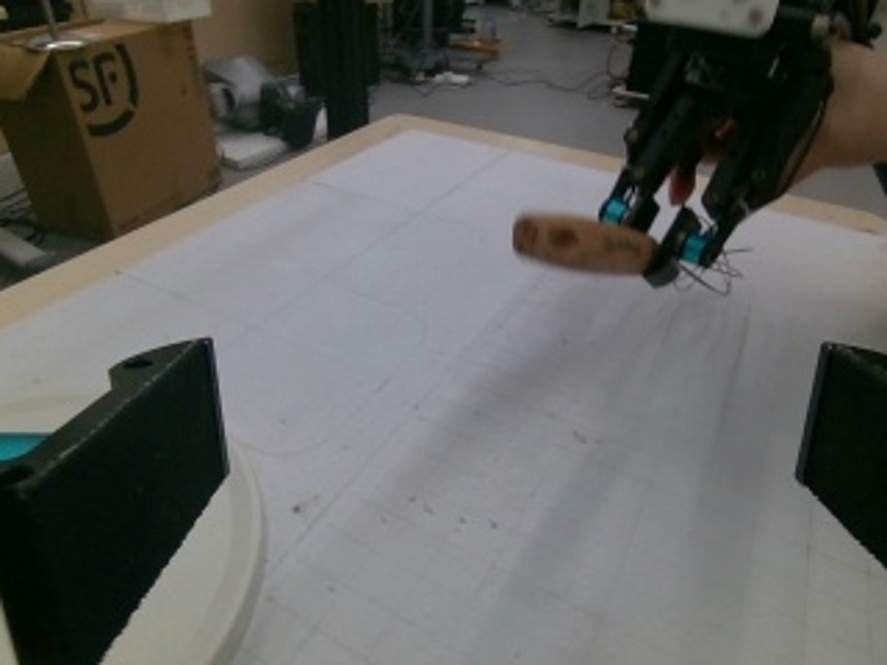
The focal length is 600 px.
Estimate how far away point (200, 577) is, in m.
0.232
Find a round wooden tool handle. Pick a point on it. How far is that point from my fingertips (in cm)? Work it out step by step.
Where the fingertips would meet: pixel (503, 372), depth ≈ 11.4 cm
Round wooden tool handle: pixel (575, 242), depth ≈ 26.5 cm
Forward = object depth - fingertip depth = 26.5 - 11.4 = 15.1 cm
Right of the fingertips ≈ 4.5 cm
Down from the fingertips ≈ -4.7 cm
Total distance = √(forward² + right² + down²) = √(15.1² + 4.5² + (-4.7)²) = 16.4 cm
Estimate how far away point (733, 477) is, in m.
0.302
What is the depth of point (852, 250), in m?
0.527
